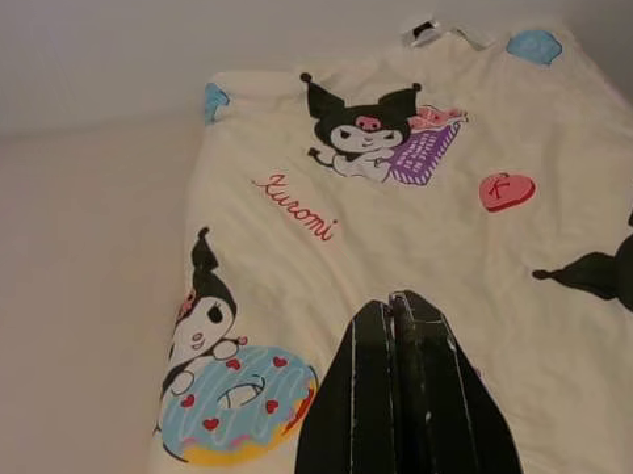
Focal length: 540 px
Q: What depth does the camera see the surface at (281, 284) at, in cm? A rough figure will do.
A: Roughly 62 cm
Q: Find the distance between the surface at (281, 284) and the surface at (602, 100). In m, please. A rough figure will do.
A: Roughly 0.53 m
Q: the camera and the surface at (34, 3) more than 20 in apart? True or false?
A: True
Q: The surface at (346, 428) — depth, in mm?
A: Roughly 73 mm
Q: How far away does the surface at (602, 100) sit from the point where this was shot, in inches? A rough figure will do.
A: Roughly 30 in
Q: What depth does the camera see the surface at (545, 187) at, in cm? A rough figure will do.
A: Roughly 68 cm
